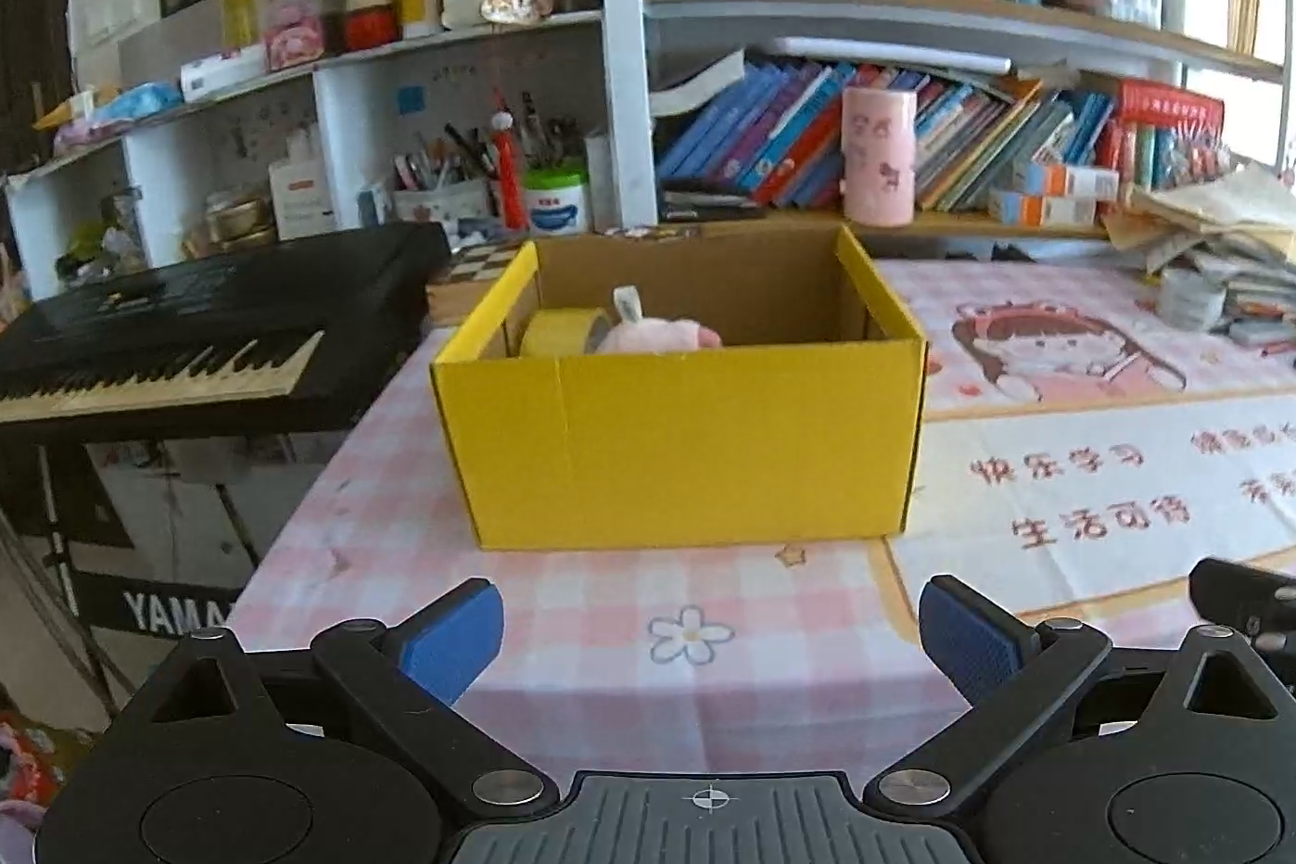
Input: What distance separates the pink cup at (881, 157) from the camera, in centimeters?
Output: 72.7
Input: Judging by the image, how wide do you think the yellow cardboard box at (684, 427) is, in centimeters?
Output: 23.0
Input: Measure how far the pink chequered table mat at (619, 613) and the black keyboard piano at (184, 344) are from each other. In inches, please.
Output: 25.8
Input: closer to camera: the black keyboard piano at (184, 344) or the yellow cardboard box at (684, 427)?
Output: yellow cardboard box
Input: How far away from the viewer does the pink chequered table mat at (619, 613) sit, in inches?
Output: 12.7
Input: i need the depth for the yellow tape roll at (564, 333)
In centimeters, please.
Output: 42.9
